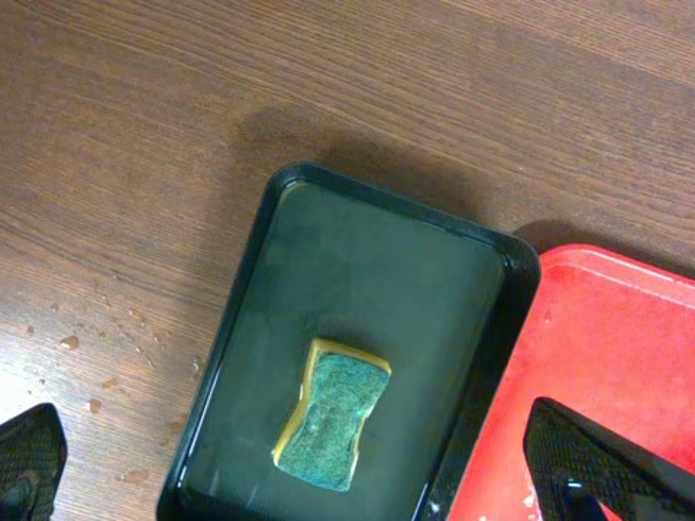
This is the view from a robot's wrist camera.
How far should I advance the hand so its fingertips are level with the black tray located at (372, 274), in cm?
23.3 cm
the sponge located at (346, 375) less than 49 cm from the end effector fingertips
Yes
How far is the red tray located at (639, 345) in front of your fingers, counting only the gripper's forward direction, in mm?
213 mm
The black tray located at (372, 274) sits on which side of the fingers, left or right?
Right
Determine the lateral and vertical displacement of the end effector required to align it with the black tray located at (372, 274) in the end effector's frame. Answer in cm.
Right 5.3 cm, down 8.7 cm
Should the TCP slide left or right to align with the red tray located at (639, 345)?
Right
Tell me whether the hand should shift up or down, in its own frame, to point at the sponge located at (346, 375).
Down
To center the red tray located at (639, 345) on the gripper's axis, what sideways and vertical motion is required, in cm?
Right 25.3 cm, down 13.6 cm
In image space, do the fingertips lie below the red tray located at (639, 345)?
Yes
